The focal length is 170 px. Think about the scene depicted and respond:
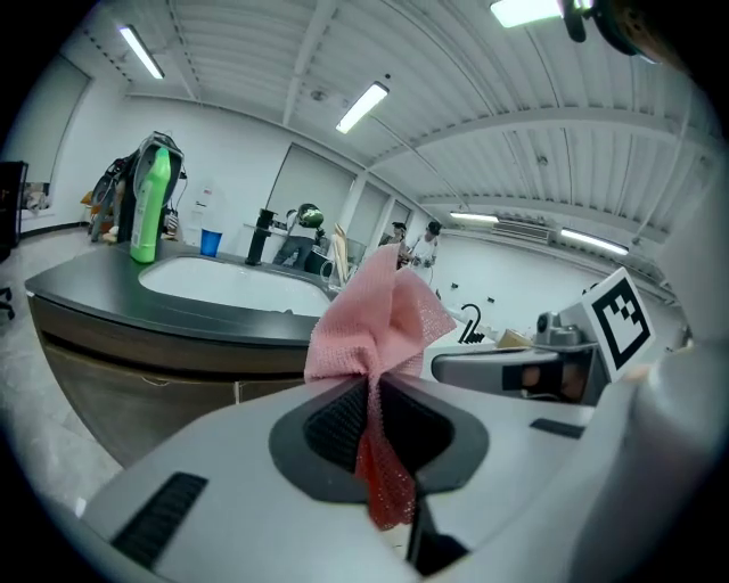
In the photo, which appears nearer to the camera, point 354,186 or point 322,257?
point 322,257

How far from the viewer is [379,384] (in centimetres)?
9.7

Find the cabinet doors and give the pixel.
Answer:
(115,382)

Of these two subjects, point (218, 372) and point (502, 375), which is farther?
point (218, 372)

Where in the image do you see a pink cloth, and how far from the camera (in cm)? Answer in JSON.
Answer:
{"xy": [382, 320], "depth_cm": 11.4}

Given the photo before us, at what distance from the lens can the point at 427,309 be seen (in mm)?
123

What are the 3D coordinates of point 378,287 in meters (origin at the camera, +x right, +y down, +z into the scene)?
(0.007, -0.003, 0.110)

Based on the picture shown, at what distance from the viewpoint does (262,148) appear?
93.64 inches

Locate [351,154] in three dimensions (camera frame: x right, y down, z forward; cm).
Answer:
(-35.6, -290.7, 306.4)

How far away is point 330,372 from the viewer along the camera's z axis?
0.102 metres

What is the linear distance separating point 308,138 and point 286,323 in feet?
13.642

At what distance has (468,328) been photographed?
3.827 feet

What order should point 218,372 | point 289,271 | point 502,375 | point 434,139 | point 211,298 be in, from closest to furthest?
point 502,375 < point 218,372 < point 211,298 < point 289,271 < point 434,139

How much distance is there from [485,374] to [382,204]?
15.261 feet

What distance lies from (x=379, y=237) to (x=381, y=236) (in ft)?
0.141

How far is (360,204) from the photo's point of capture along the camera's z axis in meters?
3.864

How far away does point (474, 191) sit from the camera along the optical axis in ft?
9.466

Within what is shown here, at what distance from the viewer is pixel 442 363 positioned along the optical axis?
142 mm

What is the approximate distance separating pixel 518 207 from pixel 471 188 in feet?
3.294
